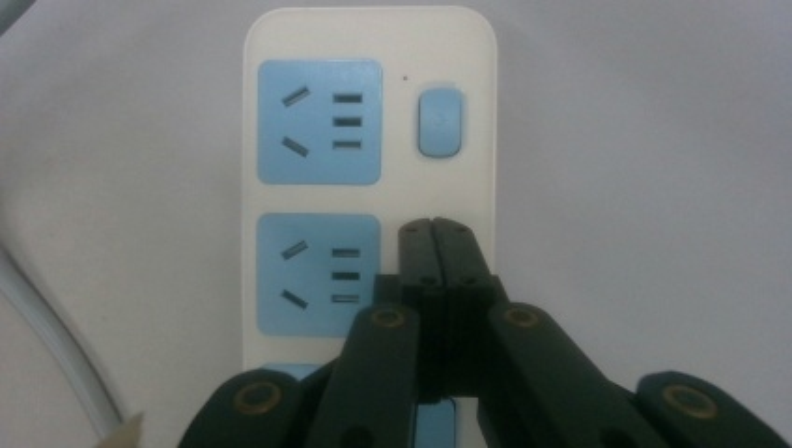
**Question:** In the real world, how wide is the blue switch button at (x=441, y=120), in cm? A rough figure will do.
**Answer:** 1 centimetre

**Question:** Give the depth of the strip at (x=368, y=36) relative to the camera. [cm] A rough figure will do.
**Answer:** 11 centimetres

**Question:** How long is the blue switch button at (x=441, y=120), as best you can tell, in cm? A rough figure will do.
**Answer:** 2 centimetres

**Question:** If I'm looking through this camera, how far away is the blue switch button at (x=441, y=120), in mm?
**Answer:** 108 millimetres

